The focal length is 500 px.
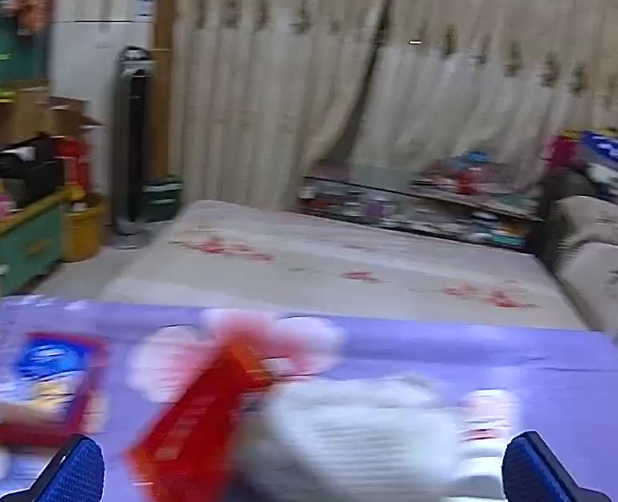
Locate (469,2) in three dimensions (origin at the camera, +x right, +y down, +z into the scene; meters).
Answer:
(0.892, -1.412, 2.416)

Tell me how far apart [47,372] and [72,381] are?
0.021 meters

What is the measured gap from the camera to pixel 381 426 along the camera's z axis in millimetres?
231

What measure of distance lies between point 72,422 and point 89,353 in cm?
6.7

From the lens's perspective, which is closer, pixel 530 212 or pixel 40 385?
pixel 40 385

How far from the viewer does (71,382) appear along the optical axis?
293mm

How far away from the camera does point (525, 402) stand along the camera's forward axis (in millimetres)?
379

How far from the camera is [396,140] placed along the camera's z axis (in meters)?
2.815

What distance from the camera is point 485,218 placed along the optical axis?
2.542 meters

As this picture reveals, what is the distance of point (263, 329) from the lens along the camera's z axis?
39.9 cm

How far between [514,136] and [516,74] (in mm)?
366

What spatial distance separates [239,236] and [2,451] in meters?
1.932

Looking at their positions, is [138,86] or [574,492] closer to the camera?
[574,492]

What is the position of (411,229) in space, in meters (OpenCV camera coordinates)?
(0.525, -0.116, 2.496)

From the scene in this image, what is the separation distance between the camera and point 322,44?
2579 mm

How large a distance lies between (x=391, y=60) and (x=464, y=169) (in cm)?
74.6

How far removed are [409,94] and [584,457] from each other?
2.636 meters

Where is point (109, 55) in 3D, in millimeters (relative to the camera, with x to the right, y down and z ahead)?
(-970, -996, 2178)

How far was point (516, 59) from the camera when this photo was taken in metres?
2.485

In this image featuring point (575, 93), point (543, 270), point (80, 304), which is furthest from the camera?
point (575, 93)

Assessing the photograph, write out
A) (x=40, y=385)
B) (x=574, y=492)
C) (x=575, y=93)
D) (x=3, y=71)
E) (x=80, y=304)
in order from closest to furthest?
(x=574, y=492)
(x=40, y=385)
(x=80, y=304)
(x=3, y=71)
(x=575, y=93)

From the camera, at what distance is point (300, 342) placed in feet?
1.309
